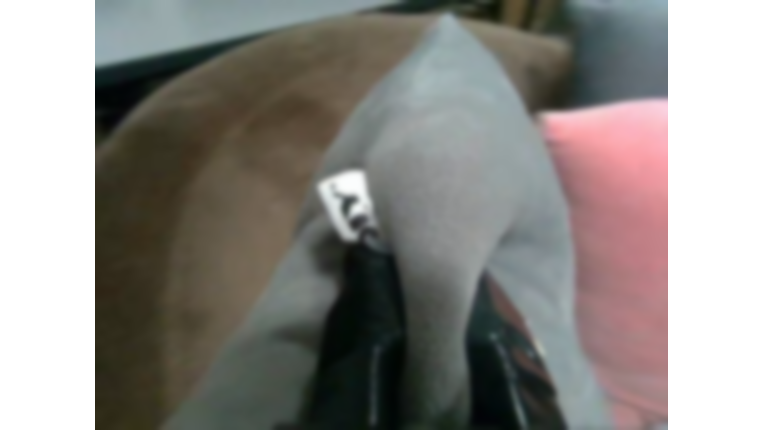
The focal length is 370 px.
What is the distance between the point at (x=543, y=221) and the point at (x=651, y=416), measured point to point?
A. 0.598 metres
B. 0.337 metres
B.
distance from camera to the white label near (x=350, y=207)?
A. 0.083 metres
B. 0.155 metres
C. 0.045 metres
A.
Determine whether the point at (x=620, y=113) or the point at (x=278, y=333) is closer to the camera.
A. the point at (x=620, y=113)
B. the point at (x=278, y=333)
B.
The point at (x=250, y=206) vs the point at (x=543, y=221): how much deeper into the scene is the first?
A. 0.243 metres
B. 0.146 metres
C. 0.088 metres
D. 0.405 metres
B.
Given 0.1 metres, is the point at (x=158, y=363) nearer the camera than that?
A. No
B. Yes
A.
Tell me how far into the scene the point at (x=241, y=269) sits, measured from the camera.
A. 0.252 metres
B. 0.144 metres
A.
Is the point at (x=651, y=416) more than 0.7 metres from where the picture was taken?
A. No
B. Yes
A.
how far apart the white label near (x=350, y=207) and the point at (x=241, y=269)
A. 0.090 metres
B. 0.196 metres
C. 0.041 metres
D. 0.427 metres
B.
